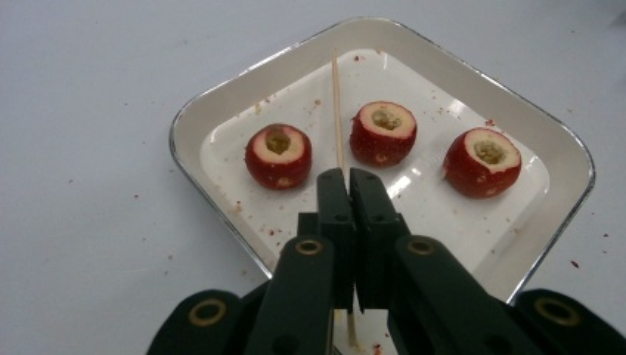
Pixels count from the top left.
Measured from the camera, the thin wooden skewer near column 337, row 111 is 0.167 meters away.
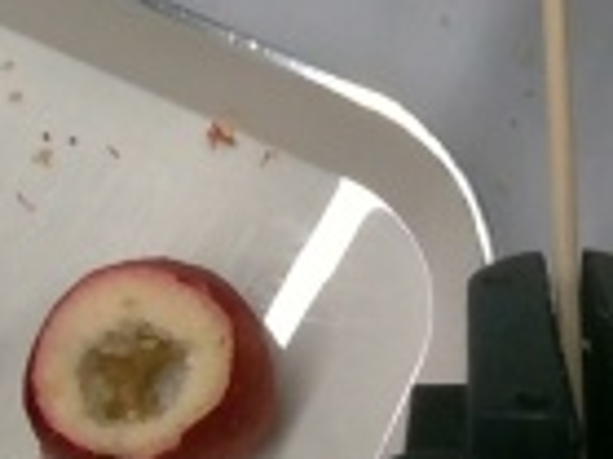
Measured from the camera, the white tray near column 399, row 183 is 0.139 meters away.
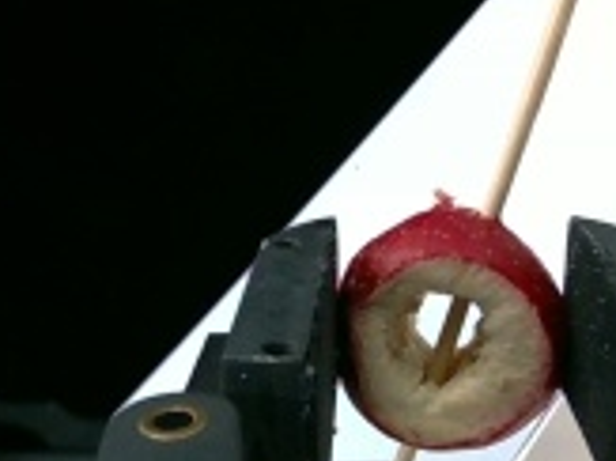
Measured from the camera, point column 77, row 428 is 0.165 meters away.
